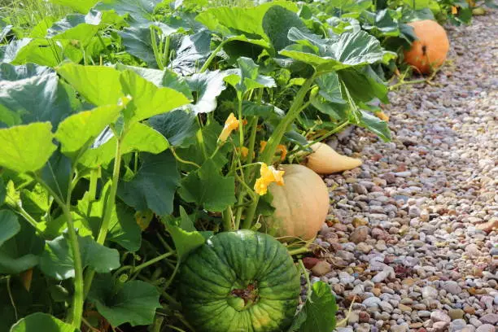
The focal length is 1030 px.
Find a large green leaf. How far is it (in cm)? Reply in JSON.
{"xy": [337, 51], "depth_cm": 283.2}
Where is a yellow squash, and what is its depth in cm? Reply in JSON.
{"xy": [329, 160], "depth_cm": 392.5}
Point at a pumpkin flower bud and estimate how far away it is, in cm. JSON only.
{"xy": [268, 179], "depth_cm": 276.5}
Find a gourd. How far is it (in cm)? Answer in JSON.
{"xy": [297, 205], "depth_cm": 327.4}
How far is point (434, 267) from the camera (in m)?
3.333
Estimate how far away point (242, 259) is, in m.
2.717
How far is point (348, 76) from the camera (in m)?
2.993
